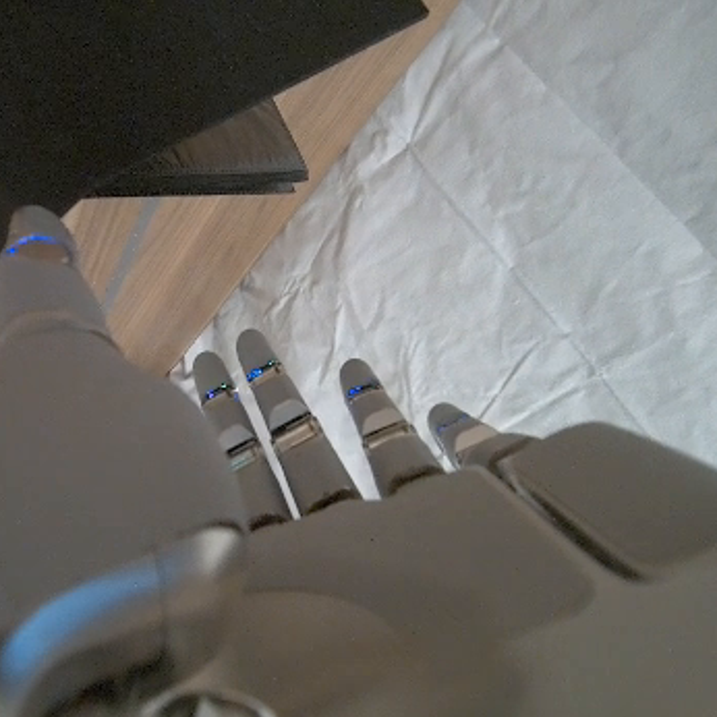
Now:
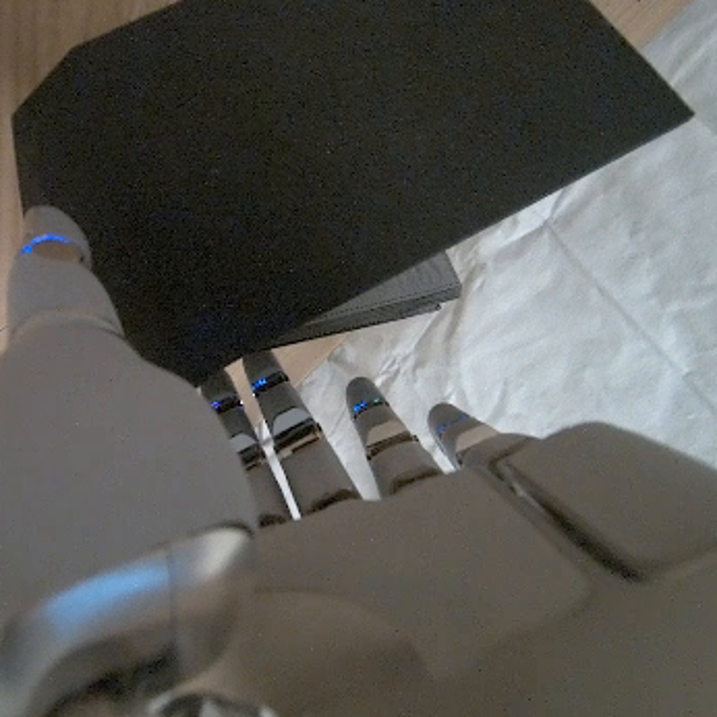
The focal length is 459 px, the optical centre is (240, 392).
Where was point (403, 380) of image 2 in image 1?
[302, 298]
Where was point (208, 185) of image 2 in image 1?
[69, 50]
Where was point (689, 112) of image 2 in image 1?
[424, 10]
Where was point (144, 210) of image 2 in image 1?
[18, 68]
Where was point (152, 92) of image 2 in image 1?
out of view
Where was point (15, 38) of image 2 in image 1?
out of view
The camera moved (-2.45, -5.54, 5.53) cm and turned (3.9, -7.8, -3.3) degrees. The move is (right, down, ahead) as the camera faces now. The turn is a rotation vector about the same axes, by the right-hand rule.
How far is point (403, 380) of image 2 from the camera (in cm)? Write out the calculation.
In image 1: (302, 298)
Lens distortion: small, but non-square pixels can throw off triangulation
Estimated depth: about 58.0 cm
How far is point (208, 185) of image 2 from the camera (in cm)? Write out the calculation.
In image 1: (69, 50)
Lens distortion: small, but non-square pixels can throw off triangulation
Estimated depth: about 13.9 cm
